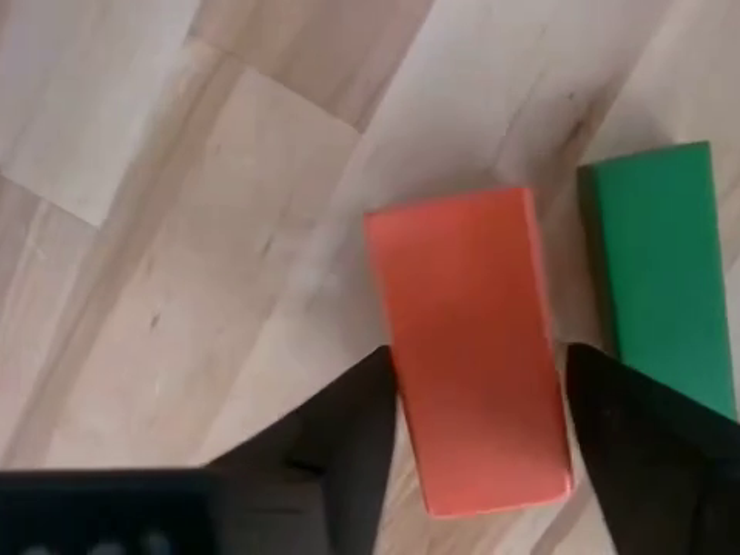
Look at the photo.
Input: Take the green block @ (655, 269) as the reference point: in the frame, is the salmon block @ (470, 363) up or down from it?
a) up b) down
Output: b)
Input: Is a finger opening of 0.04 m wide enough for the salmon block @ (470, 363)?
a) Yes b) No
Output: a)
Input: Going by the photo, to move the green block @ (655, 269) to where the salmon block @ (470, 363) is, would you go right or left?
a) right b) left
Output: b)
